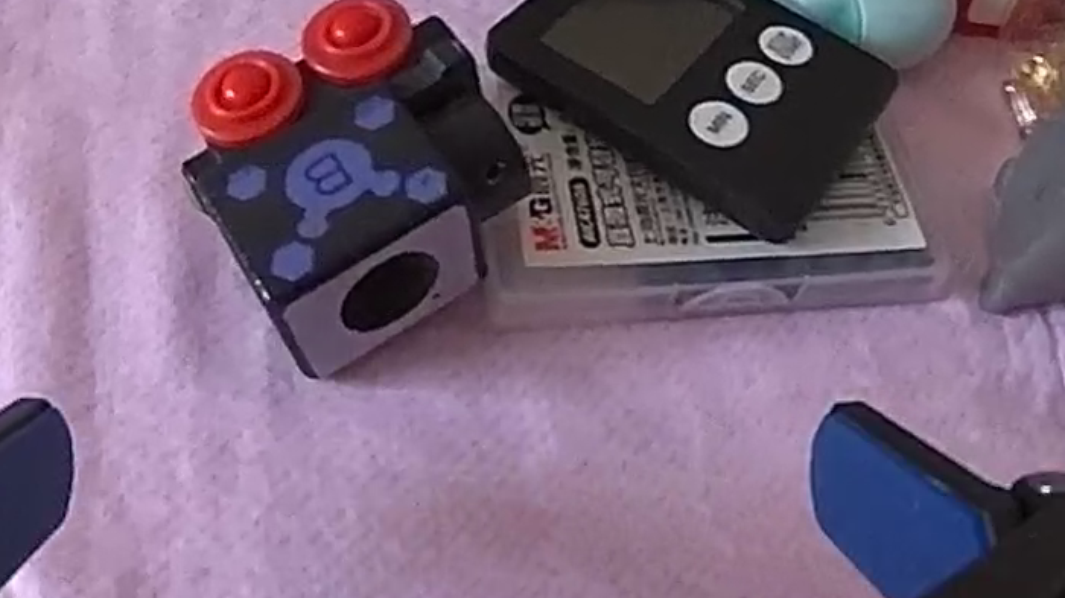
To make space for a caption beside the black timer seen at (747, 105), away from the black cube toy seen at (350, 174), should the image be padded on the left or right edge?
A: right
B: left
A
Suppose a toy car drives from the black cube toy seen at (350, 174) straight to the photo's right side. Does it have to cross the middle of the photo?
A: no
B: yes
B
